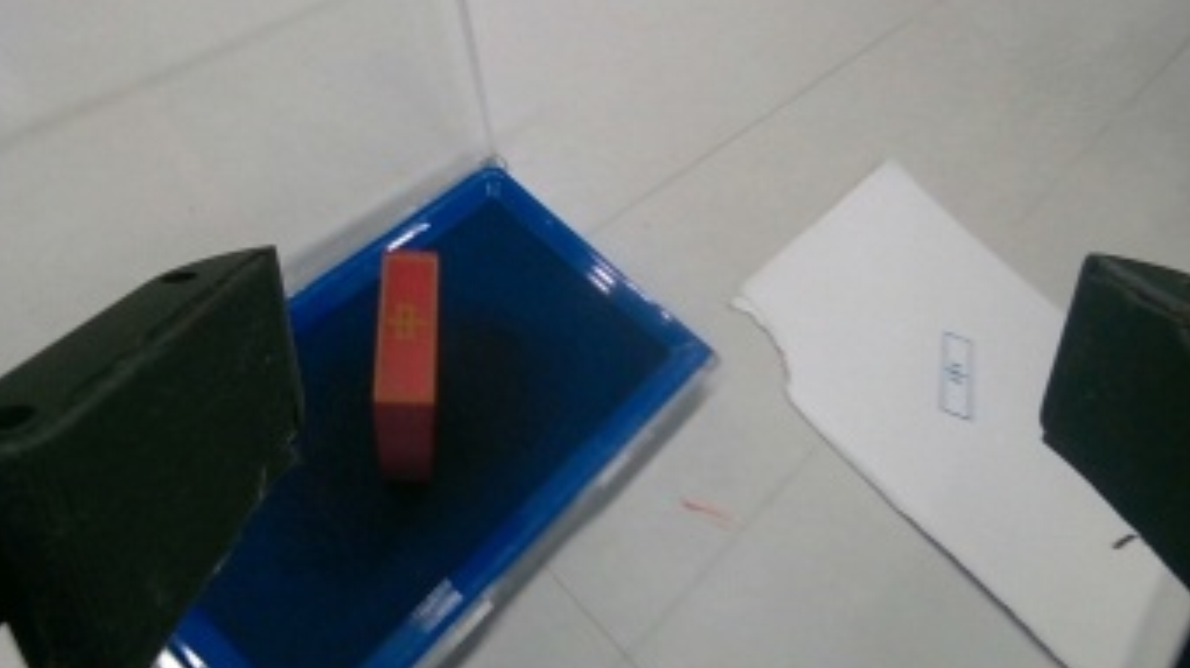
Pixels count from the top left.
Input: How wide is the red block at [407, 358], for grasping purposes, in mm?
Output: The red block at [407, 358]: about 12 millimetres.
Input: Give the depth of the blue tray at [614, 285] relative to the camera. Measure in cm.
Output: Roughly 20.4 centimetres from the viewpoint.
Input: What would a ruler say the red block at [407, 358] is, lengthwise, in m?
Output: Roughly 0.049 metres at its longest.
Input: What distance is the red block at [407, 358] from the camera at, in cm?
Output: Depth: 14.6 centimetres.
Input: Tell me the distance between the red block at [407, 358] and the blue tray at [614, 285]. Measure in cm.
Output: It's about 7.3 centimetres.
